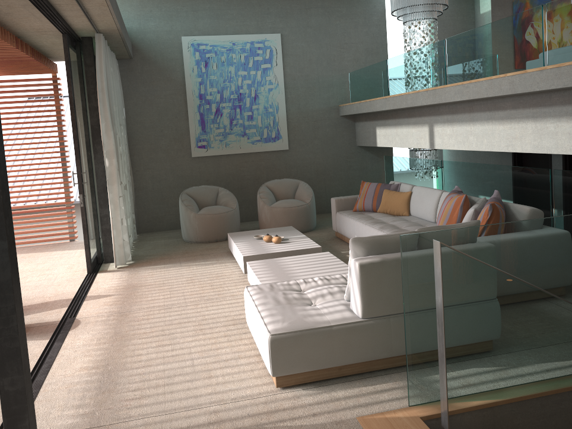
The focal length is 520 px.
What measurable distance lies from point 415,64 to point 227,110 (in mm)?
3460

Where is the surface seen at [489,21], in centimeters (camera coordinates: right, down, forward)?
(375, -354, 943)

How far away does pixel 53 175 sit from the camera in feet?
40.0

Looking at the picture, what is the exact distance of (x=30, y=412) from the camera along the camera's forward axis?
279 centimetres

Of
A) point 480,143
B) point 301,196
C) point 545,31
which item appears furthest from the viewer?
point 545,31

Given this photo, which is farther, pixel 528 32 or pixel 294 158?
pixel 294 158

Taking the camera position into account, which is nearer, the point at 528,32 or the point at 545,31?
the point at 528,32

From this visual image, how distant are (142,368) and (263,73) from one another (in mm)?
6410

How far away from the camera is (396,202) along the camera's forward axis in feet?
22.3

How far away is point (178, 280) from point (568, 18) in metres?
4.58

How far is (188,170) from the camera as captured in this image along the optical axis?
906cm

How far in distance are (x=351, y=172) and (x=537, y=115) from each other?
4.95 m

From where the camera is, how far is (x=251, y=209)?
9.40 m

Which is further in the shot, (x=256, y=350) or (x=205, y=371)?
(x=256, y=350)

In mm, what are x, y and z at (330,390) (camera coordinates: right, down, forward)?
(272, 1067, 3277)

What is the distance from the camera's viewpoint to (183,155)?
900cm

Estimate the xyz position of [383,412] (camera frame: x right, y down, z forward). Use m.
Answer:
(0.54, 1.09, 3.00)

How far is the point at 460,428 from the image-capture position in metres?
3.00

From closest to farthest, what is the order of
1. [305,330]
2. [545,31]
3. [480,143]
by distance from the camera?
[305,330], [480,143], [545,31]

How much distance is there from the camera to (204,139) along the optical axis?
9001mm

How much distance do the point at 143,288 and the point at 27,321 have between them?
1.16 metres

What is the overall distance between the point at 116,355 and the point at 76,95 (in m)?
3.82

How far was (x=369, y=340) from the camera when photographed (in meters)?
3.37
